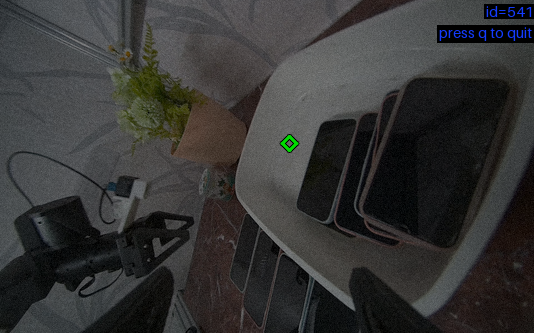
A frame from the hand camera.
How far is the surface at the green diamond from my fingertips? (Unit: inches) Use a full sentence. The surface at the green diamond lies roughly 13.2 in from the fingertips.
